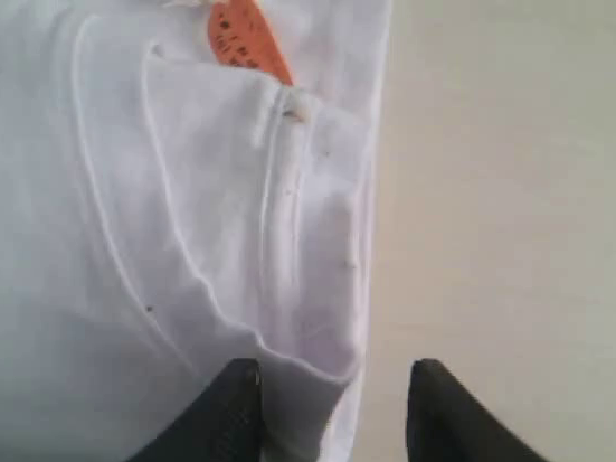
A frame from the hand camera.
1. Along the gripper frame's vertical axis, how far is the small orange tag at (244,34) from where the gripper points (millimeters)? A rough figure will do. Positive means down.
-74
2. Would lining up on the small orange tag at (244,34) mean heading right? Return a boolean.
False
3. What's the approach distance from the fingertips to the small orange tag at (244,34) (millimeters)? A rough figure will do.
78
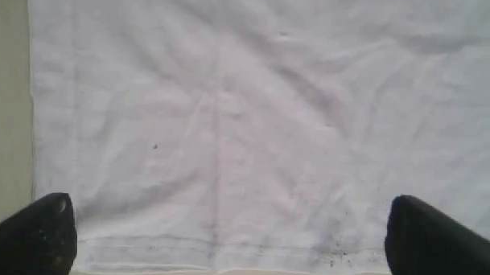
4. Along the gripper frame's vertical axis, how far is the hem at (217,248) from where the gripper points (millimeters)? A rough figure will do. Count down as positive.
+127
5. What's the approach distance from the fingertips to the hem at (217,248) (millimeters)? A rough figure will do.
143
